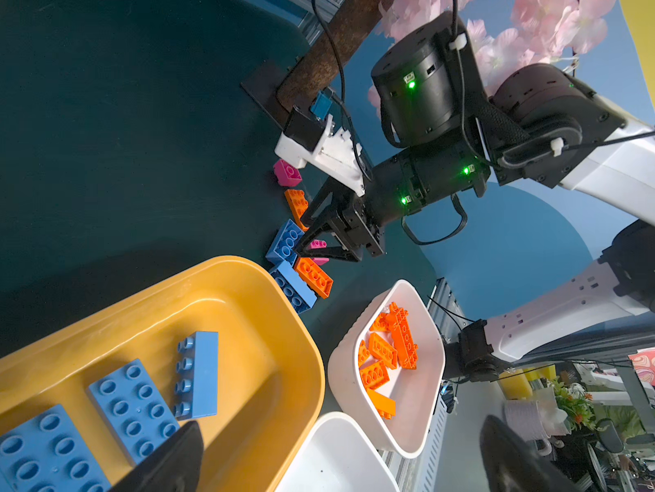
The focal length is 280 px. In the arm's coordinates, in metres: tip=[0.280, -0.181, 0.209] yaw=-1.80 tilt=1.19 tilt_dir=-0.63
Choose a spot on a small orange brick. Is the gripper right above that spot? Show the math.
Small orange brick: at (296, 197)
Going straight down, the gripper lands at: (155, 448)
Error right in the picture: about 0.095 m
Error up in the picture: about 0.309 m
Picture right, in the arm's axes = (cos(yaw), sin(yaw)) = (cos(-1.80), sin(-1.80)) = (-0.227, -0.974)
Picture up, in the arm's axes = (-sin(yaw), cos(yaw)) = (0.974, -0.227)
Move = error right * picture right + error up * picture up = 0.095 * (-0.227, -0.974) + 0.309 * (0.974, -0.227) = (0.279, -0.163) m
New position = tip + move = (0.280, -0.181) + (0.279, -0.163) = (0.559, -0.344) m
Length of the move = sqrt(0.279^2 + (-0.163)^2) = 0.323 m
Lined up (within 0.02 m)? 0.323 >= 0.02, so no
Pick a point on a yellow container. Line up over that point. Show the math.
Yellow container: at (225, 296)
Going straight down, the gripper lands at: (155, 448)
Error right in the picture: about 0.023 m
Error up in the picture: about 0.125 m
Picture right, in the arm's axes = (cos(yaw), sin(yaw)) = (cos(-1.80), sin(-1.80)) = (-0.227, -0.974)
Picture up, in the arm's axes = (-sin(yaw), cos(yaw)) = (0.974, -0.227)
Move = error right * picture right + error up * picture up = 0.023 * (-0.227, -0.974) + 0.125 * (0.974, -0.227) = (0.117, -0.051) m
New position = tip + move = (0.280, -0.181) + (0.117, -0.051) = (0.397, -0.232) m
Length of the move = sqrt(0.117^2 + (-0.051)^2) = 0.128 m
Lined up before the move (within 0.02 m)? 0.128 >= 0.02, so no
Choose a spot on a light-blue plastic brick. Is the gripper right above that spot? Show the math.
Light-blue plastic brick: at (127, 398)
Going straight down, the gripper lands at: (155, 448)
Error right in the picture: about -0.032 m
Error up in the picture: about 0.027 m
Picture right, in the arm's axes = (cos(yaw), sin(yaw)) = (cos(-1.80), sin(-1.80)) = (-0.227, -0.974)
Picture up, in the arm's axes = (-sin(yaw), cos(yaw)) = (0.974, -0.227)
Move = error right * picture right + error up * picture up = -0.032 * (-0.227, -0.974) + 0.027 * (0.974, -0.227) = (0.034, 0.025) m
New position = tip + move = (0.280, -0.181) + (0.034, 0.025) = (0.314, -0.156) m
Length of the move = sqrt(0.034^2 + 0.025^2) = 0.042 m
Lined up (within 0.02 m)? 0.042 >= 0.02, so no
